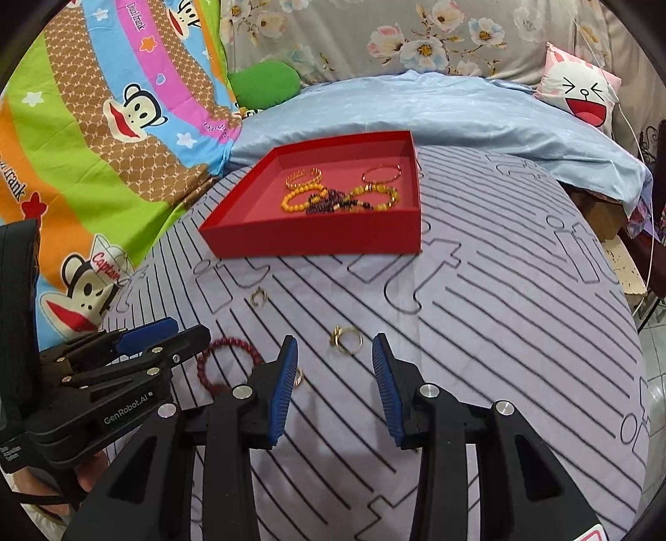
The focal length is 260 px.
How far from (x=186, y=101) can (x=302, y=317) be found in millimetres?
793

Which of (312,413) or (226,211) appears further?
(226,211)

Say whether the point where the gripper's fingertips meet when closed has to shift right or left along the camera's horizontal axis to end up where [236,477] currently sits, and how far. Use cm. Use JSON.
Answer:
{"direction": "left", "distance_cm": 2.5}

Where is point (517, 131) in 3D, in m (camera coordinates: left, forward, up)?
(-0.381, 0.369, 0.310)

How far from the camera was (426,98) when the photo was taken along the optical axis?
565 mm

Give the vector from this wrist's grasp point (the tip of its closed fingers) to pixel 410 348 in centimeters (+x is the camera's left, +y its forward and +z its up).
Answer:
(-5.3, 4.6, -1.3)

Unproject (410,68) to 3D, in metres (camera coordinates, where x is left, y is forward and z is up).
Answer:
(-0.354, 0.863, 0.993)

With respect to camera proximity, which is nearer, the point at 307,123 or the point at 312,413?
the point at 312,413

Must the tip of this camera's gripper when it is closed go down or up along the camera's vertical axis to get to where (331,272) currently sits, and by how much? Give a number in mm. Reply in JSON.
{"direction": "up", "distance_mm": 43}

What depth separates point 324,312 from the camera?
21.5 centimetres

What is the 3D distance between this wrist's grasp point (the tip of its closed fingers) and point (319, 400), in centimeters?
6.1

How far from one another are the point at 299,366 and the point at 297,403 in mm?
30

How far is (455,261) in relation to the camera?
21.6 centimetres

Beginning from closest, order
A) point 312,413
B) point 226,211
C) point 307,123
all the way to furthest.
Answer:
point 312,413
point 226,211
point 307,123

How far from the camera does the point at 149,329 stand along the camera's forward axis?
0.16 meters

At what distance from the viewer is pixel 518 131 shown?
14.51 inches

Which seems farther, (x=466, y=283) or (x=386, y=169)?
(x=386, y=169)

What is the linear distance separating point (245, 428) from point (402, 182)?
0.34 meters

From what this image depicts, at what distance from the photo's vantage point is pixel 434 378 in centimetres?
15.6

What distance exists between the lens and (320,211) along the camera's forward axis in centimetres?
30.3

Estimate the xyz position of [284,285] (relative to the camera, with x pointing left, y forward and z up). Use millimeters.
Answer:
(48, 245, -5)

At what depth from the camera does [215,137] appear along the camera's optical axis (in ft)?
1.93

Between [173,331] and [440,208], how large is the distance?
29.6 centimetres

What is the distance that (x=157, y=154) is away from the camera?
1.472 feet

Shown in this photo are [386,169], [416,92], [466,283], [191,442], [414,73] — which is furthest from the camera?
[414,73]

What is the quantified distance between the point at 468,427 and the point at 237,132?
80.8 centimetres

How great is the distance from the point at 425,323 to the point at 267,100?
1.16 meters
